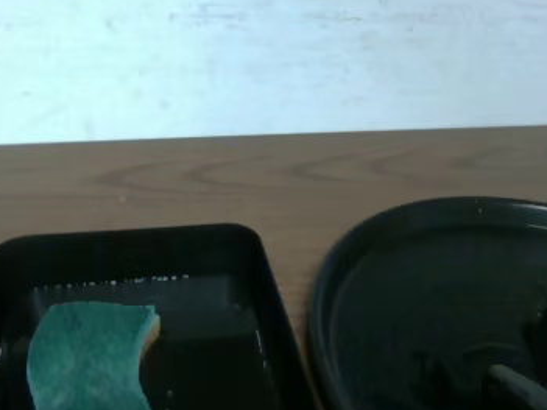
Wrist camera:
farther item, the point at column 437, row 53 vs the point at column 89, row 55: point at column 437, row 53
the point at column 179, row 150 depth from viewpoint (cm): 58.2
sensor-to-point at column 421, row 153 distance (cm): 61.2
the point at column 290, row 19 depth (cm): 57.5
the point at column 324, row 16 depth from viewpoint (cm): 58.1
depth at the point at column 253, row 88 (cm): 60.3
